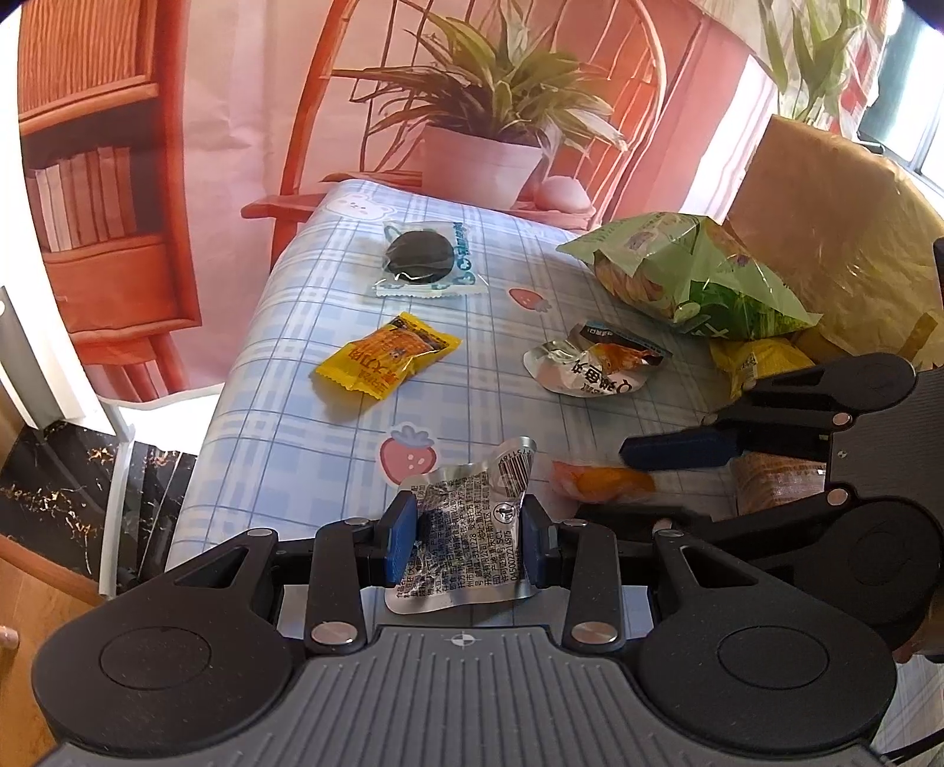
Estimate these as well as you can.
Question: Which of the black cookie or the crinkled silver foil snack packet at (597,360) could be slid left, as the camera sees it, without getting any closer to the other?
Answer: the black cookie

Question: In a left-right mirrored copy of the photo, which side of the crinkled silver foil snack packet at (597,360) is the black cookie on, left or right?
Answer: right

